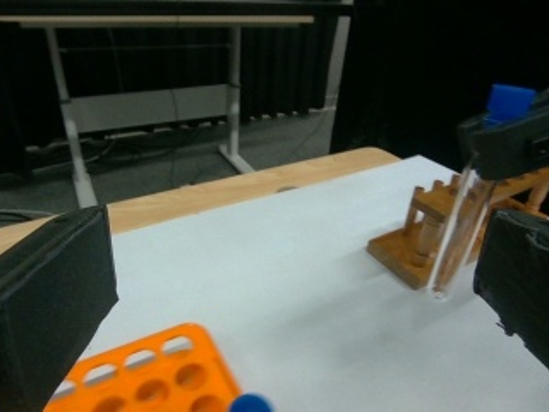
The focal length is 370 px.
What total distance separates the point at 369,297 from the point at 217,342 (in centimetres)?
14.5

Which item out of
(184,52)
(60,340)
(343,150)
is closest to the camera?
(60,340)

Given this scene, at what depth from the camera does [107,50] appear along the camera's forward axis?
1.696m

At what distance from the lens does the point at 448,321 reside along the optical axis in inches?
12.89

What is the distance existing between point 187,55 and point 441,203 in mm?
1915

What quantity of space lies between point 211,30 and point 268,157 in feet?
2.426

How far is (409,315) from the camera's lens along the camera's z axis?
0.330 m

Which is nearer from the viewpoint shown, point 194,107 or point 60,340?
point 60,340

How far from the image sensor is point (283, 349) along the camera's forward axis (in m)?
0.289

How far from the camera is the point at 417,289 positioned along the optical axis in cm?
35.7

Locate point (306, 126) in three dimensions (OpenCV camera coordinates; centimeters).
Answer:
(21.2, -53.7, 252.6)

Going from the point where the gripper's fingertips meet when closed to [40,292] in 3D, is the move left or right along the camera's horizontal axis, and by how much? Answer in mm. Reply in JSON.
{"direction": "left", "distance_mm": 44}

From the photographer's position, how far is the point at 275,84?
2.464m

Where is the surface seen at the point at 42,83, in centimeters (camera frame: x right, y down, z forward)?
(-115.5, -61.0, 179.5)

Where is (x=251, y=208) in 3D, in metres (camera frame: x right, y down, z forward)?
(-0.029, 0.003, 0.456)

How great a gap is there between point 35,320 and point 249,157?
6.679 feet

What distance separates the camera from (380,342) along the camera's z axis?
0.302 meters

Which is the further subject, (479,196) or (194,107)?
(194,107)

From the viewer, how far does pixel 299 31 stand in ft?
7.759

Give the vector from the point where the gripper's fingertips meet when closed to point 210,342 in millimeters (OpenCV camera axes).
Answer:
(-45, 78, 118)

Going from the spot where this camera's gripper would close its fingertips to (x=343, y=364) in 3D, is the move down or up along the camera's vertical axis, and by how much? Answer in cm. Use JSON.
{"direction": "down", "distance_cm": 11.2}

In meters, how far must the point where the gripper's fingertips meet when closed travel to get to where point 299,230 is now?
0.312

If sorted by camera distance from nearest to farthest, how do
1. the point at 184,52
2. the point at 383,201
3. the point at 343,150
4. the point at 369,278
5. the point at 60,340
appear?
the point at 60,340 → the point at 369,278 → the point at 383,201 → the point at 343,150 → the point at 184,52

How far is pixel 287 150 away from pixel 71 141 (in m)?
1.141

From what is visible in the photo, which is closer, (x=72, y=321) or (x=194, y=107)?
(x=72, y=321)

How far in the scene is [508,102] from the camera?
16.5 centimetres

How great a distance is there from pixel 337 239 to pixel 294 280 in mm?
87
